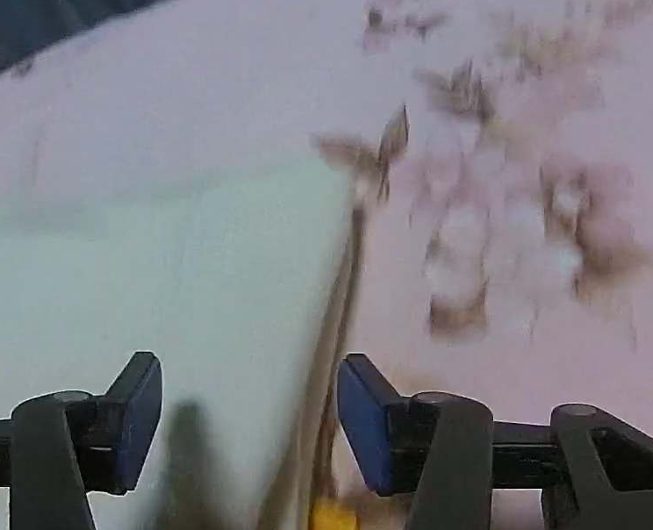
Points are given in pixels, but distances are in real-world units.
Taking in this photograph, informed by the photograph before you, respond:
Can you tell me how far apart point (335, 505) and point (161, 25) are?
0.374 m

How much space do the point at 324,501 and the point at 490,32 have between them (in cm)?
25.3

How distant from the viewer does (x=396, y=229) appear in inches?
10.15

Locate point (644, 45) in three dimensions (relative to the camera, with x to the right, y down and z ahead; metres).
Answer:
(0.158, -0.103, 0.280)

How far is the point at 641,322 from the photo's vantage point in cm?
19.8

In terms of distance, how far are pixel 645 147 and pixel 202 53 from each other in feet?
0.895

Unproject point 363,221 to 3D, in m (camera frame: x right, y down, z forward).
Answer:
(0.015, -0.018, 0.266)

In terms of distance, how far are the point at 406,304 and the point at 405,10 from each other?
0.205m

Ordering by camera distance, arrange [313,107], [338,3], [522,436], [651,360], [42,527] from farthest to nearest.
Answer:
1. [338,3]
2. [313,107]
3. [651,360]
4. [522,436]
5. [42,527]

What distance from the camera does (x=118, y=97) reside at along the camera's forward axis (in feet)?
1.279

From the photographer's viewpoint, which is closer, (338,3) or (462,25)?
(462,25)

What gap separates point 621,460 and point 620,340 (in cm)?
12.8

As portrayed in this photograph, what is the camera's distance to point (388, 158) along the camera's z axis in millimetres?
286

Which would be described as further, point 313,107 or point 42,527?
point 313,107

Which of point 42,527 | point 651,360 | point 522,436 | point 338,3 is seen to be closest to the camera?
point 42,527

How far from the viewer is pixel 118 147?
352 mm

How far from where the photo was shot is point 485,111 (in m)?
0.286

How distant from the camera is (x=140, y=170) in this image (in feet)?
1.091

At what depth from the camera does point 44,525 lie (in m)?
0.061

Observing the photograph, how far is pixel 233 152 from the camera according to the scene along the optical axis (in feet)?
1.047

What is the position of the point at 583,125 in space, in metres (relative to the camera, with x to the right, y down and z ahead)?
(0.112, -0.057, 0.262)

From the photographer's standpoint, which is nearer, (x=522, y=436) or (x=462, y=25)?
(x=522, y=436)
